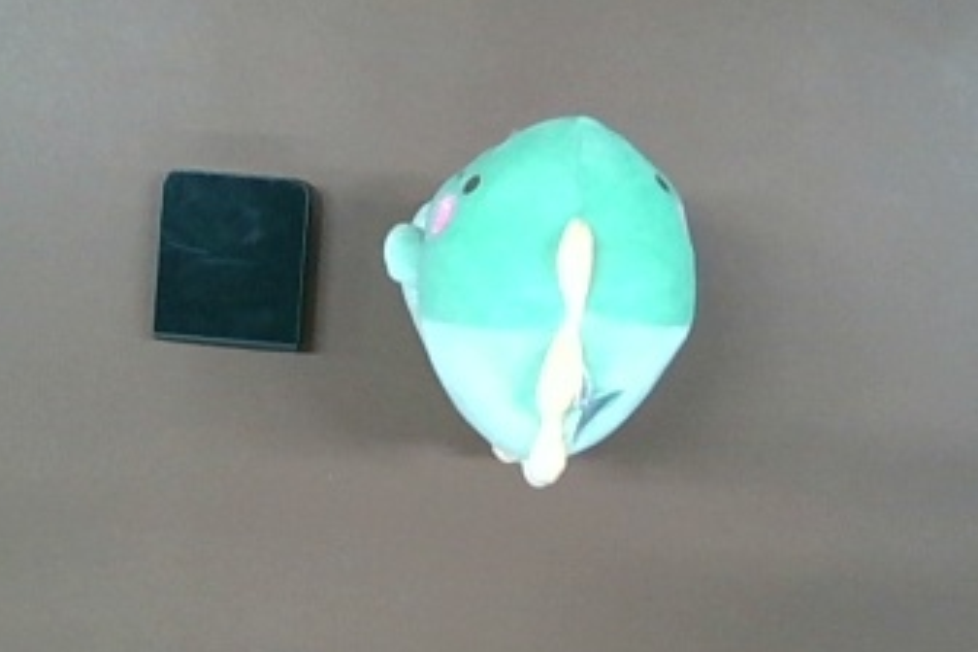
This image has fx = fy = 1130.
(1) left or right: which way does the phone go to reach the green plush dinosaur?
(A) right (B) left
Solution: A
(2) Compared with 0.18m, is the phone narrower?
(A) Yes (B) No
Solution: A
